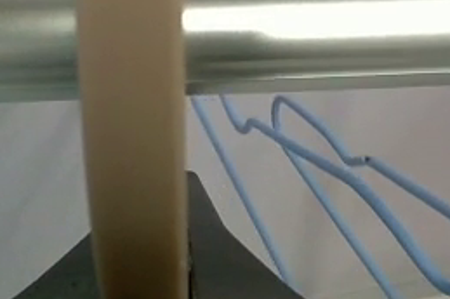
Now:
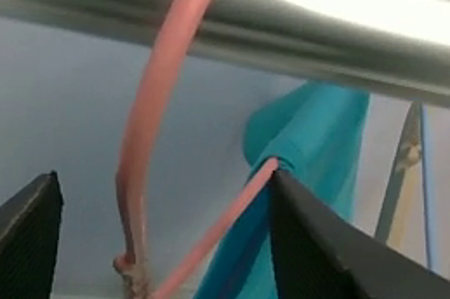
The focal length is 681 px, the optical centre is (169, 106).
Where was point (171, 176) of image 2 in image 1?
hidden
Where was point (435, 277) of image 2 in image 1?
on the gripper
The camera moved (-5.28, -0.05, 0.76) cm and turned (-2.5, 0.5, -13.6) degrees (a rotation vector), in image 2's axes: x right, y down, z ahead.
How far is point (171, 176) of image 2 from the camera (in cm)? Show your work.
In image 1: hidden, so can't triangulate
Depth ≈ 52.4 cm
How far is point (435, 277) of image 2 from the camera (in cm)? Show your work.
In image 1: it moves with the camera, so can't triangulate
Depth ≈ 9.1 cm
